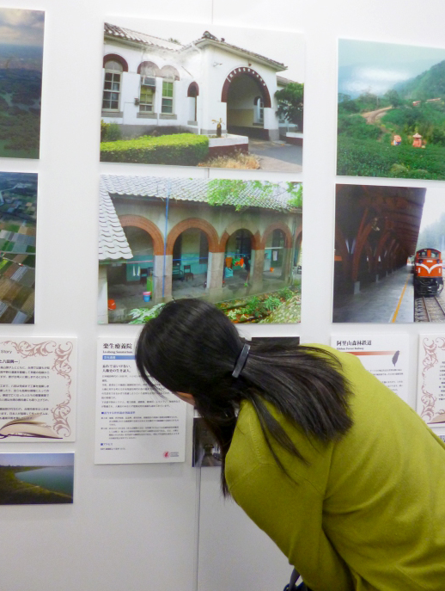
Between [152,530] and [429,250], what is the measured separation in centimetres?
126

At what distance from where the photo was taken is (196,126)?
54.8 inches

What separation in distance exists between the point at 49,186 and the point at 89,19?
495 mm

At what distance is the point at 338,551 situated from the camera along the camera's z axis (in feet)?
3.04

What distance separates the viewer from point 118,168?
4.49 ft

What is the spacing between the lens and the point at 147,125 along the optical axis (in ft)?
4.50

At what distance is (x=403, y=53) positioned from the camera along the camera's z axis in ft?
4.86

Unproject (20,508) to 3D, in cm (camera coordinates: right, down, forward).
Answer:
(-61, 64, 139)

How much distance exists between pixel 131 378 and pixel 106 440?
202 mm

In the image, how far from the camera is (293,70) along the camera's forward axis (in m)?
1.42

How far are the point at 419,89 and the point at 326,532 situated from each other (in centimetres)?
135

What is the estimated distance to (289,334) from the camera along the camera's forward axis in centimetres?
146

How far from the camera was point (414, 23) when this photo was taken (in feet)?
4.90

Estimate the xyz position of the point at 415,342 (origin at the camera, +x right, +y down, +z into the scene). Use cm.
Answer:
(64, 16, 155)

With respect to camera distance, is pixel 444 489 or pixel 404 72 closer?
pixel 444 489

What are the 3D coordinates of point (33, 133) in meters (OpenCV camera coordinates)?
(-0.55, -0.47, 1.34)

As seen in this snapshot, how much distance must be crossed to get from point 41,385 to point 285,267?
0.82m

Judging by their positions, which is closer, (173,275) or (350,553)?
(350,553)

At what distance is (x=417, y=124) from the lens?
1.51 meters

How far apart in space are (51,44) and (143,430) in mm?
1168
